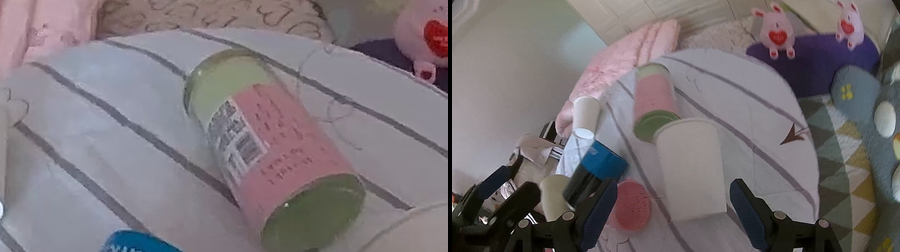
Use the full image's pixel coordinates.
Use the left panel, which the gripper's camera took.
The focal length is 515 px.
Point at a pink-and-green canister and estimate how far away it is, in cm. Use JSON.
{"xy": [274, 158], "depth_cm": 27.1}
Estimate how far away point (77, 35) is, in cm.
101.0
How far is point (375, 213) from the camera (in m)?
0.309
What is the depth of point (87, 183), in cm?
35.8
